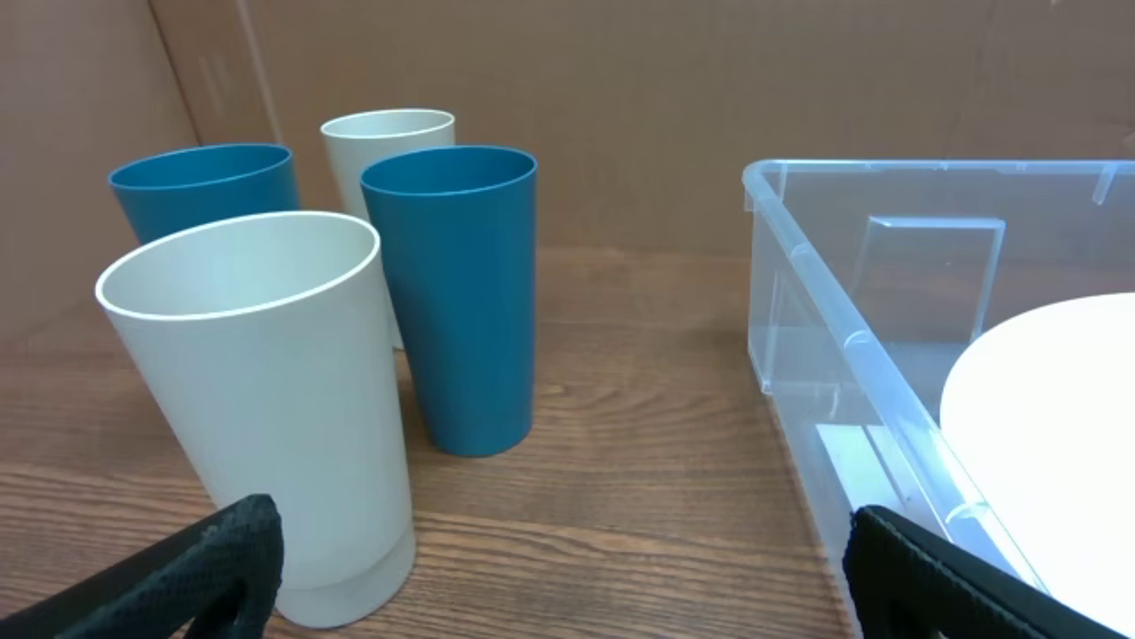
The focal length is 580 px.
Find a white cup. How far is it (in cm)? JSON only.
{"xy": [273, 435], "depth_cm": 19.2}
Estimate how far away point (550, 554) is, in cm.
28.6
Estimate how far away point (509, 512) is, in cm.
31.0
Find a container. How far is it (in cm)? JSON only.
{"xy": [915, 249], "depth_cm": 40.2}
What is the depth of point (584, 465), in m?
0.339
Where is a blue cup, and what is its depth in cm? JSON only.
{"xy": [451, 194], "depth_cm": 25.5}
